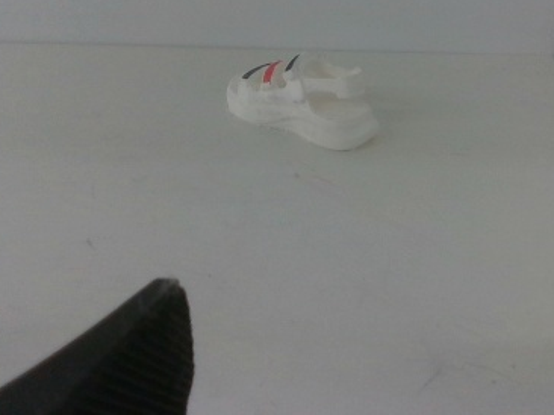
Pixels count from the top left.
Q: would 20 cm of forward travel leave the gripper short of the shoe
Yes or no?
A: yes
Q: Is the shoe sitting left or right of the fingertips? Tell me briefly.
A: Looks like left.
